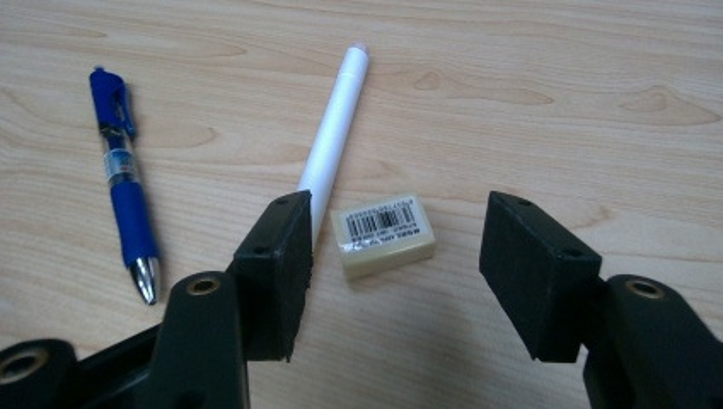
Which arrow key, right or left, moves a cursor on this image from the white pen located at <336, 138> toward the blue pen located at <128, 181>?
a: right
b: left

b

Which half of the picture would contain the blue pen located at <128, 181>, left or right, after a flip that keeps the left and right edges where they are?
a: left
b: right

a

